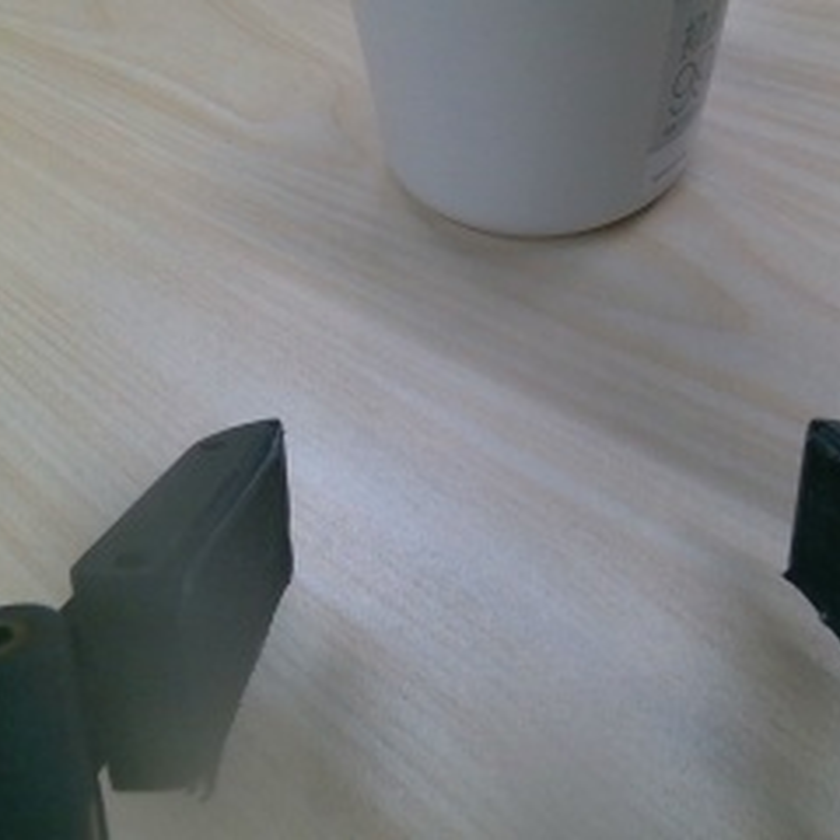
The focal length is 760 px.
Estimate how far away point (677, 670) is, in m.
0.113
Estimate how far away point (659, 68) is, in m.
0.130
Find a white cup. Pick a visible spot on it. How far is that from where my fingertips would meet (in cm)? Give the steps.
Where the fingertips would meet: at (534, 463), depth: about 11.2 cm
White cup: at (540, 96), depth: about 12.9 cm
Forward = object depth - fingertip depth = 12.9 - 11.2 = 1.7 cm
Right of the fingertips: about 0.2 cm
Down from the fingertips: about -6.1 cm
Distance = sqrt(forward^2 + right^2 + down^2) = sqrt(1.7^2 + 0.2^2 + (-6.1)^2) = 6.3 cm
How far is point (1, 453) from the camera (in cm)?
14.3
